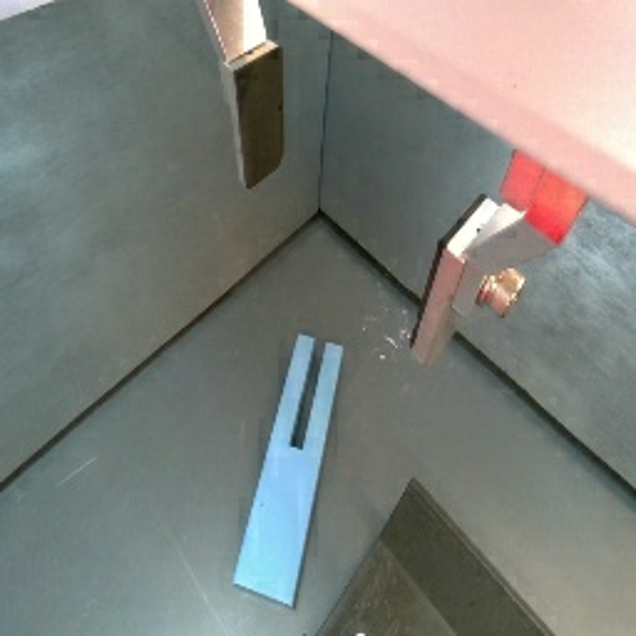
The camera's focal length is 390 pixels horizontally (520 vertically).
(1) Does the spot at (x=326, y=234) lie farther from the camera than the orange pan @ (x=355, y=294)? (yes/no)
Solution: not in the image
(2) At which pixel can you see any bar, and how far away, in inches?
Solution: (x=296, y=473), 10.8 in
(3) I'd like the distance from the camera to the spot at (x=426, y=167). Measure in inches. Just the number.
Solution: 14.0
